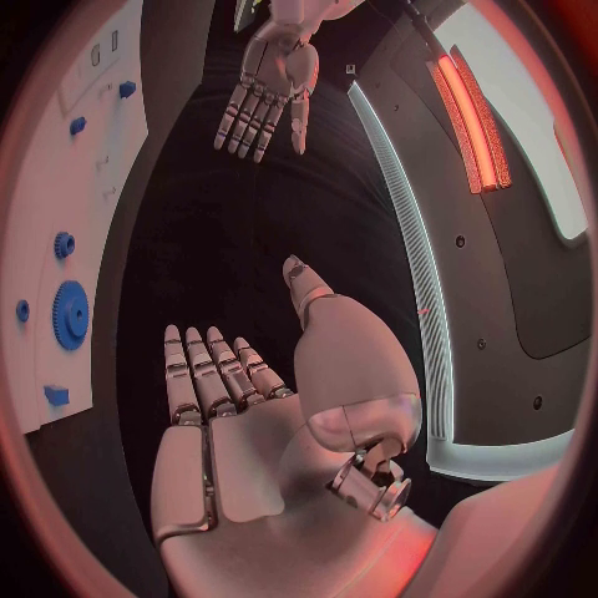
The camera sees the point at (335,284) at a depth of 70.9 cm.
